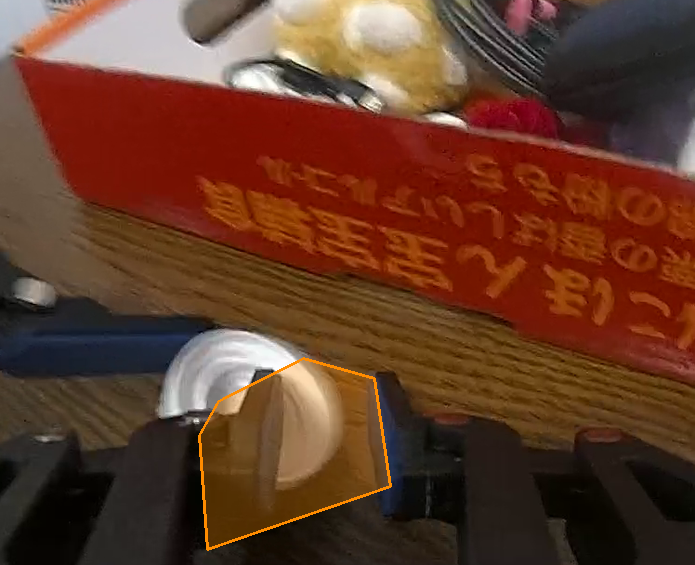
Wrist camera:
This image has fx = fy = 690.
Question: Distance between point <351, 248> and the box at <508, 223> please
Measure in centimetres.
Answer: 5.4 cm

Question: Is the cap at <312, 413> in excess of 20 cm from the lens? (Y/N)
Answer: N

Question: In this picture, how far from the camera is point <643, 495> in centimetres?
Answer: 7.7 cm

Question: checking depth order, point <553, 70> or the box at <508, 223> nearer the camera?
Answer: the box at <508, 223>

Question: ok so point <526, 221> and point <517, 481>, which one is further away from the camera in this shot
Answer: point <526, 221>

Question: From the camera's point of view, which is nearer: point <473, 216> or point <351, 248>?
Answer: point <473, 216>

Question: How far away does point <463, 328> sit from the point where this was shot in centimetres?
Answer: 20.2 cm

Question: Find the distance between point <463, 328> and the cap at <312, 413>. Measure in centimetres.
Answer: 6.6 cm

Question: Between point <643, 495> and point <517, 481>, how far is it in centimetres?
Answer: 1.6 cm

